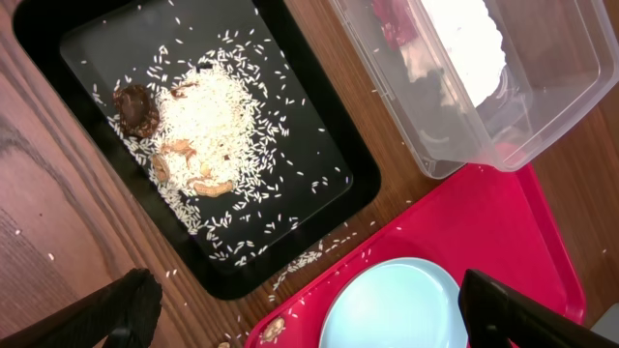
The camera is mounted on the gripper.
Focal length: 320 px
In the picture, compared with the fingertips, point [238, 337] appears lower.
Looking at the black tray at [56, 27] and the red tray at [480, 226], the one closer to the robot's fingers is the black tray.
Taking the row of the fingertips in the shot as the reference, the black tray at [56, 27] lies above it.
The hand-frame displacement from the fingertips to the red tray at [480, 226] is 211 mm to the right, 156 mm down and 249 mm forward.
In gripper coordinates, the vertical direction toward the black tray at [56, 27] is up.
